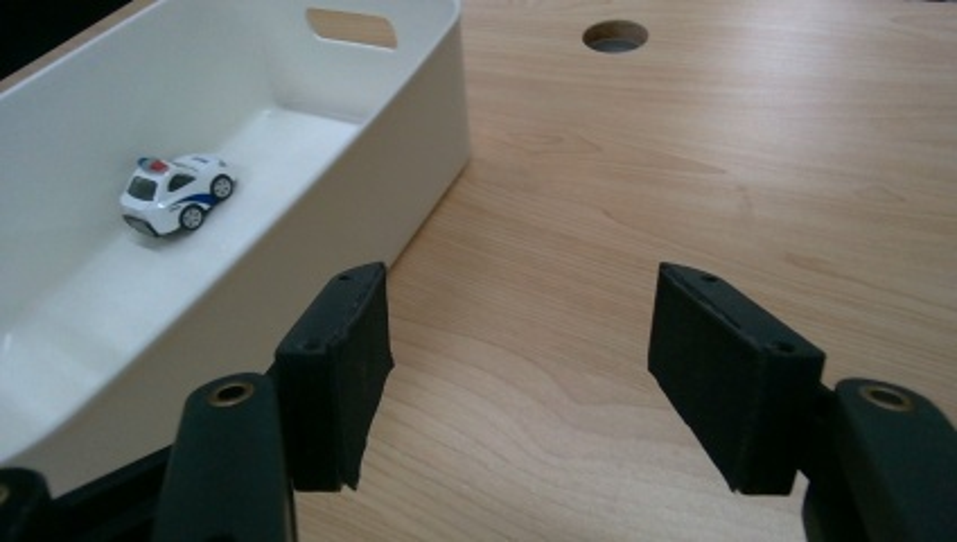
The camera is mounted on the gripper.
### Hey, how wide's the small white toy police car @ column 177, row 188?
About 1.5 in across.

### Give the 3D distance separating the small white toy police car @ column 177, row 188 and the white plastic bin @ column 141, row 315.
3.0 in

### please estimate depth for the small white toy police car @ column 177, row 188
Approximately 11.3 in.

